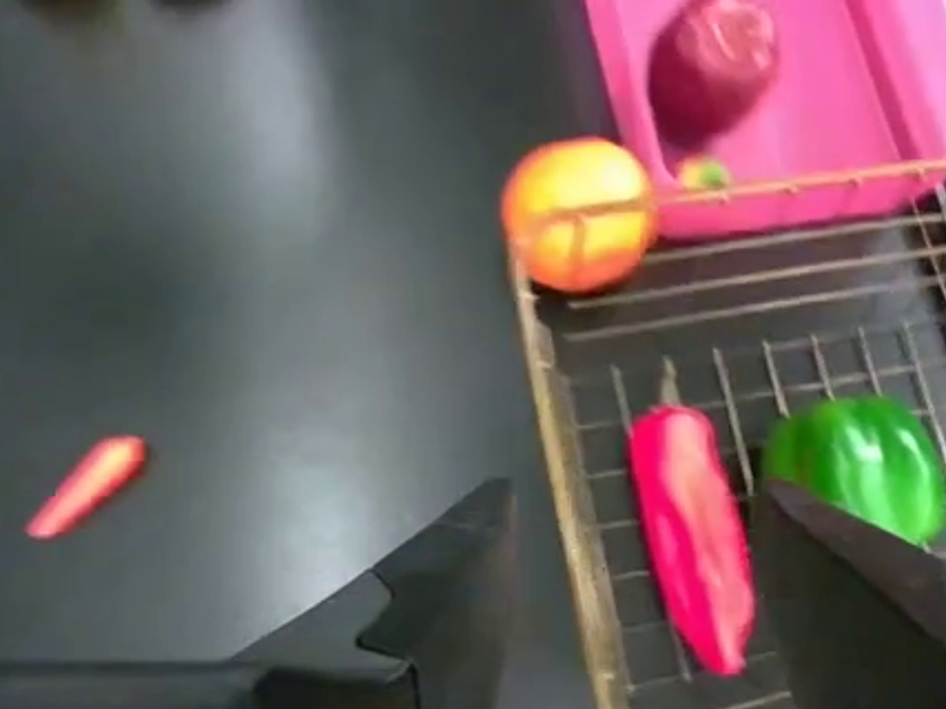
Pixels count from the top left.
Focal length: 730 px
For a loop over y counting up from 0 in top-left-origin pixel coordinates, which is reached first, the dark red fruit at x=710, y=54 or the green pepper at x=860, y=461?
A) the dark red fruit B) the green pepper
A) the dark red fruit

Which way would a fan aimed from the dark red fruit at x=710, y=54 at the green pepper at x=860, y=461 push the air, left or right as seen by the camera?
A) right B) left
A) right

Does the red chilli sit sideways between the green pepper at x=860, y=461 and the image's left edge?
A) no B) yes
B) yes

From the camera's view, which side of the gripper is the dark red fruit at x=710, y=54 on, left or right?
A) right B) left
A) right

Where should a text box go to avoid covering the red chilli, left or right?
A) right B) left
B) left

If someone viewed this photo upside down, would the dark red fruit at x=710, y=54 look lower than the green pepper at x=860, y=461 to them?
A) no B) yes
B) yes

